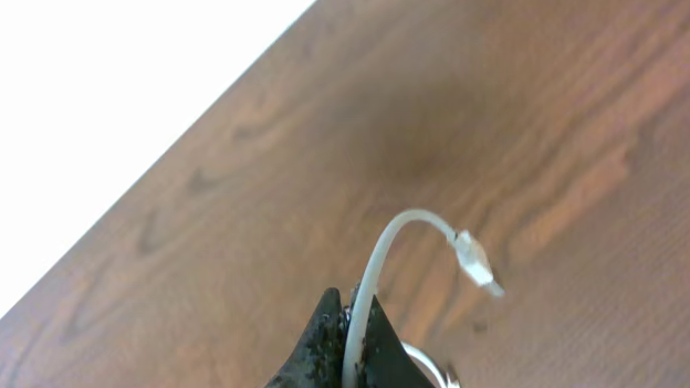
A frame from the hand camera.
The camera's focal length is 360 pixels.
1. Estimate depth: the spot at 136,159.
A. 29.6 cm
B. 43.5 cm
B. 43.5 cm
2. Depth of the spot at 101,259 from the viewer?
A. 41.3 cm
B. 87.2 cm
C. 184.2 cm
A. 41.3 cm
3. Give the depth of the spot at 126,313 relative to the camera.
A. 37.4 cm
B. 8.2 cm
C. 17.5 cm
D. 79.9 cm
A. 37.4 cm
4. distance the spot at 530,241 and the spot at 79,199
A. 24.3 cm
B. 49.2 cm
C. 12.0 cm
B. 49.2 cm
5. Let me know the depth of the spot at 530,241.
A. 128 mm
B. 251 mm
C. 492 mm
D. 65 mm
B. 251 mm
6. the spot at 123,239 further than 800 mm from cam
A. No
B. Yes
A. No
